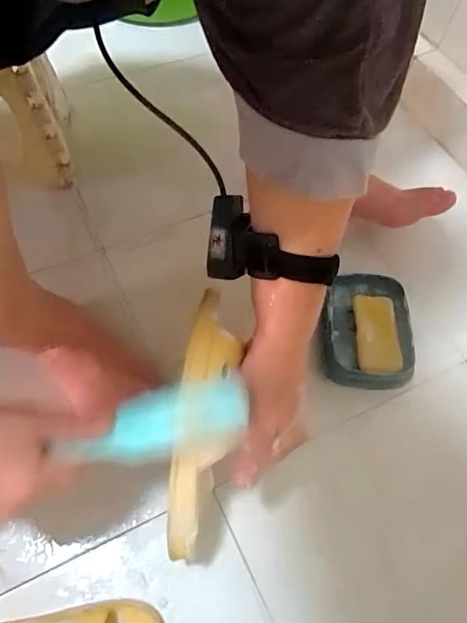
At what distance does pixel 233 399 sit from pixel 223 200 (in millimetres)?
164

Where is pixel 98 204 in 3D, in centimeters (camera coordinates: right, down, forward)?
(-19.7, -15.3, 65.1)

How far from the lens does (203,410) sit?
13.38 inches

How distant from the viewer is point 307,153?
0.950 feet

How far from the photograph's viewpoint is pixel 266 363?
0.352 metres

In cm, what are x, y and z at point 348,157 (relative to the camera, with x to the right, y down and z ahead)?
(7.4, -10.0, 29.9)

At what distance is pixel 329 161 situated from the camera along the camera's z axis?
295mm

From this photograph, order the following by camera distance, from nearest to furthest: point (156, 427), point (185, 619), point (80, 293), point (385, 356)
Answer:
point (156, 427), point (185, 619), point (385, 356), point (80, 293)

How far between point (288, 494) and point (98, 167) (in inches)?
20.79

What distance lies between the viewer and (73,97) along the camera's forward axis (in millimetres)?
702

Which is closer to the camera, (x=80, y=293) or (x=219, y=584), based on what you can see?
(x=219, y=584)

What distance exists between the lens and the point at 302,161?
29.2 centimetres

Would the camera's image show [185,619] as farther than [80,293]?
No

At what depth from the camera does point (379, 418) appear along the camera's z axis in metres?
0.495

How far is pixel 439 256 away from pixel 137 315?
452mm

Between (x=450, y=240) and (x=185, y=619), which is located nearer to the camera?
(x=185, y=619)

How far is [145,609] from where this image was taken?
372 millimetres

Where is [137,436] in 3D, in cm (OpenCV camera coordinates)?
(-7.2, 9.4, 33.3)

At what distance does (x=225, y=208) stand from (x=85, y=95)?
475 mm

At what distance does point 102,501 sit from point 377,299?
364 mm

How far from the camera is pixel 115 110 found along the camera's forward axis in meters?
0.723

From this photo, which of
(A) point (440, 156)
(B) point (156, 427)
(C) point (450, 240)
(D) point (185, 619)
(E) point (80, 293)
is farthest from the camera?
(A) point (440, 156)

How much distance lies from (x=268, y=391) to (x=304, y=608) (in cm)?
21.5
